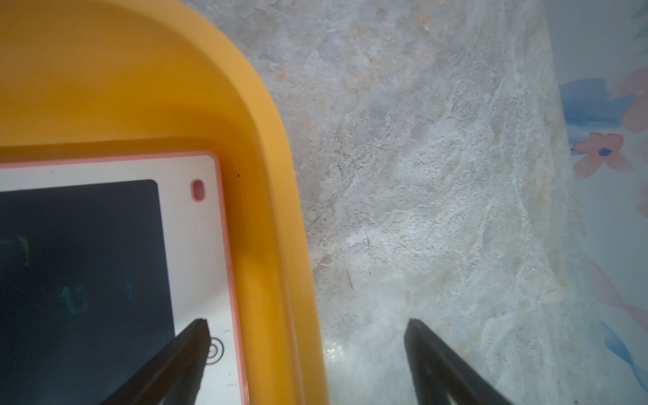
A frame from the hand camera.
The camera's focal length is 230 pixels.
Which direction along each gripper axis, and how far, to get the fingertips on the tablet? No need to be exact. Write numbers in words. nine centimetres left, two centimetres up, two centimetres forward
